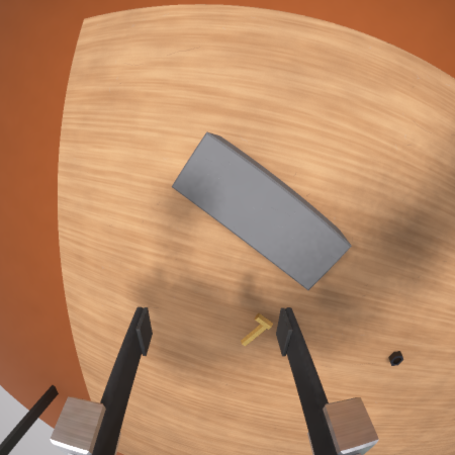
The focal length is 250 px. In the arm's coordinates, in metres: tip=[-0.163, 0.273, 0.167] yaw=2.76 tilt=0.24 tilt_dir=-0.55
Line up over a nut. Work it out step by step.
Nut: pixel (394, 359)
Going straight down, the gripper lands at: (241, 253)
Error right in the picture: about 0.191 m
Error up in the picture: about -0.116 m
Picture right, in the arm's axes = (cos(yaw), sin(yaw)) = (cos(2.76), sin(2.76)) = (-0.928, 0.372)
Picture up, in the arm's axes = (-sin(yaw), cos(yaw)) = (-0.372, -0.928)
Move = error right * picture right + error up * picture up = 0.191 * (-0.928, 0.372) + (-0.116) * (-0.372, -0.928) = (-0.134, 0.179) m
Target = tip + move = (-0.163, 0.273) + (-0.134, 0.179) = (-0.297, 0.452) m
Length of the move = sqrt((-0.134)^2 + 0.179^2) = 0.224 m
Lined up before the move (within 0.02 m)? 0.224 >= 0.02, so no
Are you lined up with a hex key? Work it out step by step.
Hex key: pixel (258, 330)
Going straight down, the gripper lands at: (241, 253)
Error right in the picture: about 0.022 m
Error up in the picture: about -0.077 m
Picture right, in the arm's axes = (cos(yaw), sin(yaw)) = (cos(2.76), sin(2.76)) = (-0.928, 0.372)
Picture up, in the arm's axes = (-sin(yaw), cos(yaw)) = (-0.372, -0.928)
Move = error right * picture right + error up * picture up = 0.022 * (-0.928, 0.372) + (-0.077) * (-0.372, -0.928) = (0.008, 0.080) m
Target = tip + move = (-0.163, 0.273) + (0.008, 0.080) = (-0.155, 0.353) m
Length of the move = sqrt(0.008^2 + 0.080^2) = 0.080 m
Lined up (within 0.02 m)? 0.080 >= 0.02, so no
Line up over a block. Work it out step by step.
Block: pixel (261, 210)
Going straight down, the gripper lands at: (241, 253)
Error right in the picture: about 0.017 m
Error up in the picture: about 0.049 m
Picture right, in the arm's axes = (cos(yaw), sin(yaw)) = (cos(2.76), sin(2.76)) = (-0.928, 0.372)
Picture up, in the arm's axes = (-sin(yaw), cos(yaw)) = (-0.372, -0.928)
Move = error right * picture right + error up * picture up = 0.017 * (-0.928, 0.372) + 0.049 * (-0.372, -0.928) = (-0.034, -0.039) m
Target = tip + move = (-0.163, 0.273) + (-0.034, -0.039) = (-0.197, 0.234) m
Length of the move = sqrt((-0.034)^2 + (-0.039)^2) = 0.052 m
Lined up before the move (within 0.02 m)? 0.052 >= 0.02, so no
